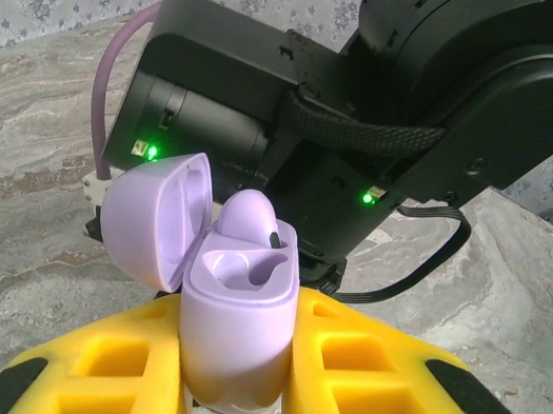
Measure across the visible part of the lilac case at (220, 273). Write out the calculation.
Physical span ≈ 4.3 cm
Edges: (155, 162), (283, 381)
Span in pixels = √((283 − 155)² + (381 − 162)²) = 254 px
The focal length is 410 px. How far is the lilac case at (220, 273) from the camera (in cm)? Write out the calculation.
Distance from the camera = focal length × physical span ÷ span in pixels = 410 × 4.3 ÷ 254 = 6.9 cm
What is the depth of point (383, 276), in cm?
41.4
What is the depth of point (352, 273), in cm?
40.7
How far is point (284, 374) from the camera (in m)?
0.066
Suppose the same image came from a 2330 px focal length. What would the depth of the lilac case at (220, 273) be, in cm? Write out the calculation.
Distance from the camera = focal length × physical span ÷ span in pixels = 2330 × 4.3 ÷ 254 = 39.4 cm
